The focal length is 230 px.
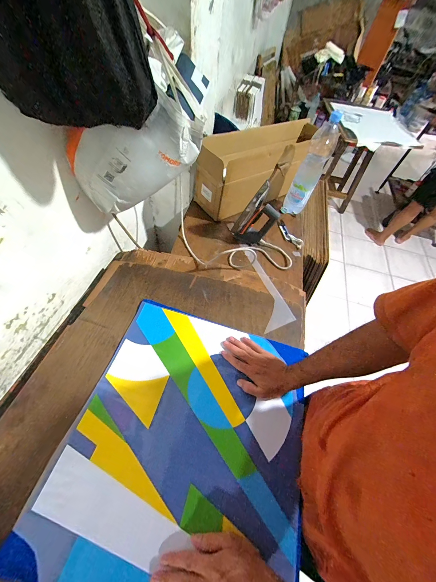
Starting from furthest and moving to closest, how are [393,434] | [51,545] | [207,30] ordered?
1. [207,30]
2. [51,545]
3. [393,434]

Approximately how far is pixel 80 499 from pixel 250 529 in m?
0.31

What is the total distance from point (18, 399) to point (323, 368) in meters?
0.66

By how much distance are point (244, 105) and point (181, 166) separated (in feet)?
6.63

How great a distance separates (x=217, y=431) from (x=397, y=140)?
232.6cm

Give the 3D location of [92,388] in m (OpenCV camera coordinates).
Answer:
(-0.290, 0.225, 0.523)

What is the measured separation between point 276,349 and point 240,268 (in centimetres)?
28.8

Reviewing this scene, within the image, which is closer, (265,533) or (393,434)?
(393,434)

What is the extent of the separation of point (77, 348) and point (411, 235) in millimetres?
2807

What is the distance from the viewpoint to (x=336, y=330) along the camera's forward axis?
1.74 m

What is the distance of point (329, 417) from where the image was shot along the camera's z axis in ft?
1.27

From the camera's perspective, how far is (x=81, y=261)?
2.156 feet

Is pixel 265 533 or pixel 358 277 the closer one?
pixel 265 533

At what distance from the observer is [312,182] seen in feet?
2.92

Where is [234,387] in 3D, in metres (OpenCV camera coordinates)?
(0.041, 0.231, 0.543)

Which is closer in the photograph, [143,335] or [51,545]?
[51,545]

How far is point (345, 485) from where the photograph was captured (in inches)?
11.31

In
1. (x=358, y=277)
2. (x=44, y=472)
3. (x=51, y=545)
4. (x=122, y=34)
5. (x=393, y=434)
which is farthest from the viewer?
(x=358, y=277)

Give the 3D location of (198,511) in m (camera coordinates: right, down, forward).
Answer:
(-0.035, 0.398, 0.409)

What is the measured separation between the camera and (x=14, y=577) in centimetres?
34.8

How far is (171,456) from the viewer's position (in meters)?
0.45

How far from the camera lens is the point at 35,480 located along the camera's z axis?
0.42 m

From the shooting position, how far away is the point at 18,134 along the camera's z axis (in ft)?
1.36
